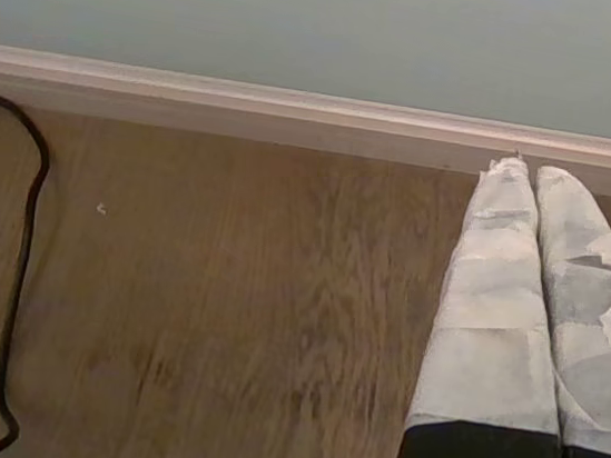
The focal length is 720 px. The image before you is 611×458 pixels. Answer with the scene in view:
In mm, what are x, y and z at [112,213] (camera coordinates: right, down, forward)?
(-196, -16, 819)

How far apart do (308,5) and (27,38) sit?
32.8 cm

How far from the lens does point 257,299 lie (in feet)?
2.491

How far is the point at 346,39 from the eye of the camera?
0.674m

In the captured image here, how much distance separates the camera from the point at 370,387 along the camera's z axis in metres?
0.706

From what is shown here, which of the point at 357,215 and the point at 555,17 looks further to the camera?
the point at 357,215

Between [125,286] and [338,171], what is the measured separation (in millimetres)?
249

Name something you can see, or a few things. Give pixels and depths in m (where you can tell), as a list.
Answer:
- black cable [22, 268]
- wooden floor [247, 355]: 0.736 m

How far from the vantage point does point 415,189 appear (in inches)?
31.10

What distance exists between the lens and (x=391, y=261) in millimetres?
758

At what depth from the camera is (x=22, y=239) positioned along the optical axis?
2.683 ft

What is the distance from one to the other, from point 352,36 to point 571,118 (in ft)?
0.766

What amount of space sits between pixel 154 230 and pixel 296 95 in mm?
207

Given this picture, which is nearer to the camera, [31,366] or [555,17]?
[555,17]

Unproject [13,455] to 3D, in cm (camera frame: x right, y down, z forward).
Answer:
(-25.8, 20.7, 72.6)

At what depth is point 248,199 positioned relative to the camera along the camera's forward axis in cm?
80.8

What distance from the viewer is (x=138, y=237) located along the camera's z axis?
0.804 m
